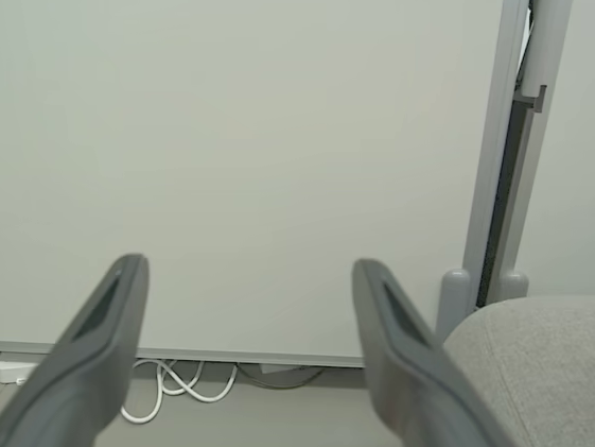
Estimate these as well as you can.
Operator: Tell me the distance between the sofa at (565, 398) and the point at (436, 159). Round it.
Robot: Around 41 centimeters
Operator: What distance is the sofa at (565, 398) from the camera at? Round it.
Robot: Around 36 centimeters
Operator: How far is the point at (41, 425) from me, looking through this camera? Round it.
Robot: Around 7 centimeters
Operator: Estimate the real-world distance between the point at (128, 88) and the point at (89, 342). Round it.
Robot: Around 66 centimeters
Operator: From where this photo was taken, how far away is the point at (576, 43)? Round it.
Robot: Around 65 centimeters
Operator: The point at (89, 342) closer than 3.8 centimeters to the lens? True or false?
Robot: False
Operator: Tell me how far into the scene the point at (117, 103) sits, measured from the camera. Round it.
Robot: Around 69 centimeters
